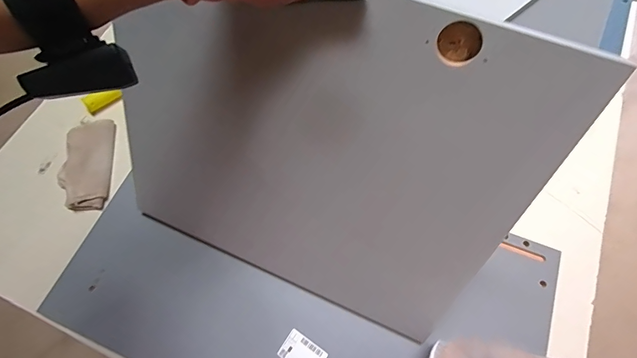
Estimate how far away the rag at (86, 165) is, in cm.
60.2
